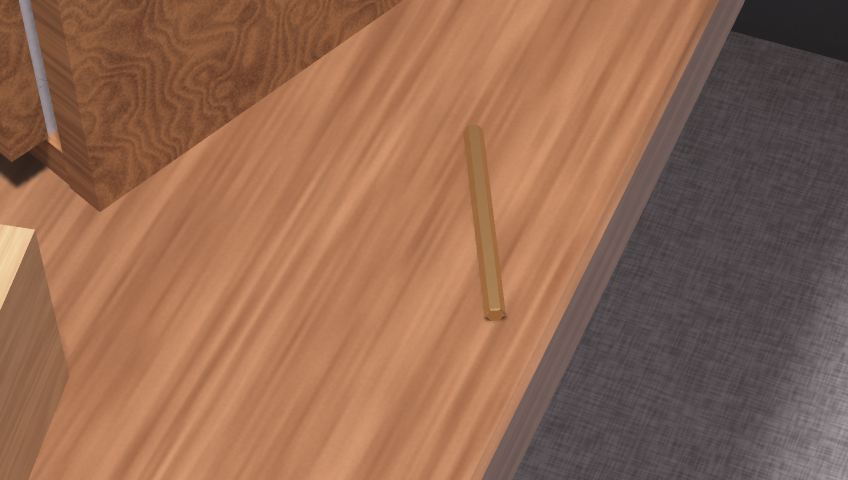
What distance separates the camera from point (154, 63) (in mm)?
580

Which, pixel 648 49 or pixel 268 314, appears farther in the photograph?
pixel 648 49

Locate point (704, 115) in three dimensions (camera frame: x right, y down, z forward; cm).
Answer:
(19.0, -8.5, 157.5)

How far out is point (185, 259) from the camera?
58.6cm

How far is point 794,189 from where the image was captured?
1529 millimetres

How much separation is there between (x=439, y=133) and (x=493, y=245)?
0.148 ft

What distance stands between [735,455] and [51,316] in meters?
0.90

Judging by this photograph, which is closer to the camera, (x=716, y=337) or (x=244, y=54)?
(x=244, y=54)

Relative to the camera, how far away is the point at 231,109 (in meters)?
0.61

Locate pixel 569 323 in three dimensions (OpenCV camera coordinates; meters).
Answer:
(0.037, 0.021, 0.583)

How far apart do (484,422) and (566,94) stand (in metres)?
0.11

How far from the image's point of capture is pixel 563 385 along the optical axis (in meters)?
1.43

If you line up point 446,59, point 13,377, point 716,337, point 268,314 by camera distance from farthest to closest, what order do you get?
point 716,337 > point 446,59 > point 268,314 > point 13,377

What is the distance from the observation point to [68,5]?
1.786ft

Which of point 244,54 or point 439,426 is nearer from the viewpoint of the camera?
point 439,426

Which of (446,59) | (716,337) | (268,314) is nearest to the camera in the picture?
(268,314)

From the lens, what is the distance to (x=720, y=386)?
56.11 inches

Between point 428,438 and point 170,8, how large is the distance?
12.4 centimetres

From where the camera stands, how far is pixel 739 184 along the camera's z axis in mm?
1533

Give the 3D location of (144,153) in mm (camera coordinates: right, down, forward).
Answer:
(-72, -22, 597)

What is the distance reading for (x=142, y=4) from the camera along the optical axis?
564 millimetres

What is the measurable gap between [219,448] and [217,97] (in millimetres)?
105

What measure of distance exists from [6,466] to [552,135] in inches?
6.80
